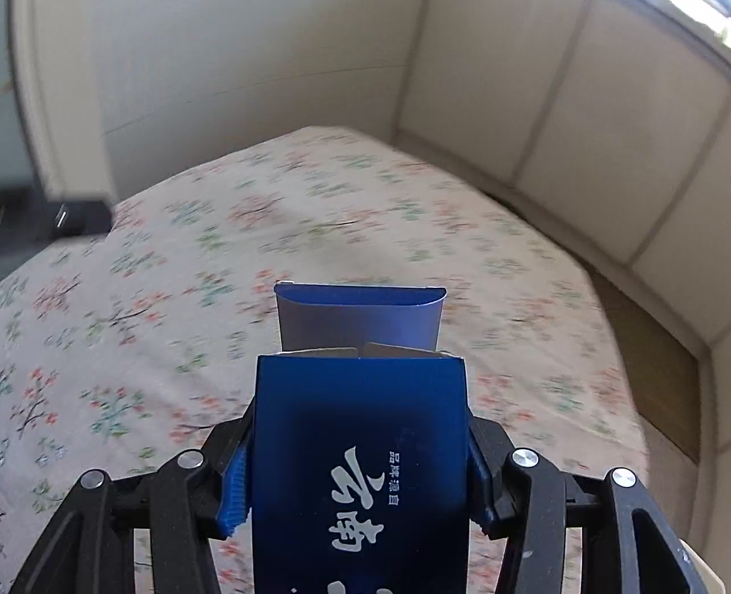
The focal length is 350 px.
what is distance between the surface at (108, 152) and the surface at (247, 575)
No need to be exact. 529 mm
Tell me the distance between the camera and the surface at (568, 522). No need to be exact. 61 mm
Can you estimate how far the surface at (449, 146) is from the surface at (253, 22)? No need to be exact. 663 mm
Determine the distance from the surface at (219, 174) to the surface at (239, 248). No need to be exact. 136 mm
How far away from the viewer does the surface at (449, 146) sit? No need to be exact. 935 mm
Tell me how far into the scene the surface at (108, 152) sits, measured from the camera. No need to be exact. 375 mm
